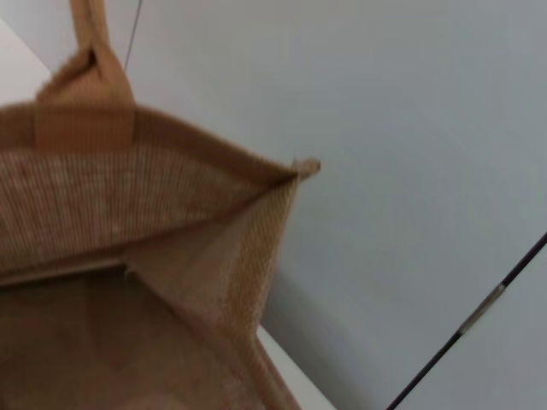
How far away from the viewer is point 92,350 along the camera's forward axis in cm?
34.5

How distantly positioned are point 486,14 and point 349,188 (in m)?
0.14

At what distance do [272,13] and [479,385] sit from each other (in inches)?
11.58

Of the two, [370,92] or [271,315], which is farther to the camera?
[271,315]

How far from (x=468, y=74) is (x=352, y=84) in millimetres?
79

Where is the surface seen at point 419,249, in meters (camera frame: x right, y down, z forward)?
(0.092, 0.029, 0.342)

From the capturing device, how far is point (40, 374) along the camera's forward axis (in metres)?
0.33

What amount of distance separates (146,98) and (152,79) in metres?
0.02

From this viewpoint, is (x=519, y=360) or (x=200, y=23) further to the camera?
(x=200, y=23)

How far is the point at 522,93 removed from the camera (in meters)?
0.28

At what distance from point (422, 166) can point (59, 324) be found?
26.1cm

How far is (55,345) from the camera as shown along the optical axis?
13.45 inches

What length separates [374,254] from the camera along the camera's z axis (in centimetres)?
36.8

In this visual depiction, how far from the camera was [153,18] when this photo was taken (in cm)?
48.2

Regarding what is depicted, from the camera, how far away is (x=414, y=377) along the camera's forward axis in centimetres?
36.8

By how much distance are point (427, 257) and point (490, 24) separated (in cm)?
14.4

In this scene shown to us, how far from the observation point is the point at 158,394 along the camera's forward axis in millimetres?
336

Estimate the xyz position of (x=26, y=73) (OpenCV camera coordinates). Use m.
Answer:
(-0.292, -0.153, 0.605)

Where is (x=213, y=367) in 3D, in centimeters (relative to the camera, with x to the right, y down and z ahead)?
(-4.4, 10.8, 34.7)

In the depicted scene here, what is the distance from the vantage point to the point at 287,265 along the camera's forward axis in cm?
43.3

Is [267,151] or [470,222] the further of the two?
[267,151]
